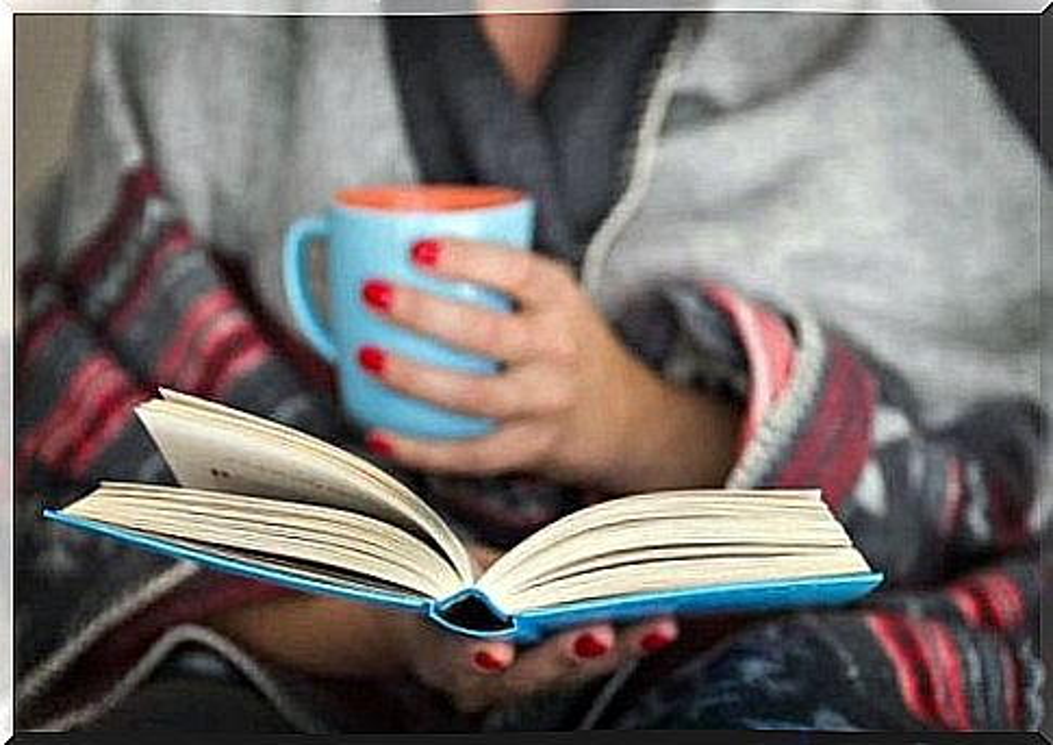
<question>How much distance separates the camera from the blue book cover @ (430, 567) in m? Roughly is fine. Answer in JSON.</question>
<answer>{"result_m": 0.99}</answer>
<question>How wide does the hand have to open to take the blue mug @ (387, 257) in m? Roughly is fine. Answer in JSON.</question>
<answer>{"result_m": 0.09}</answer>
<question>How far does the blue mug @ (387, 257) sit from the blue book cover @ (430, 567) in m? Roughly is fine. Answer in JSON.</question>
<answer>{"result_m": 0.14}</answer>
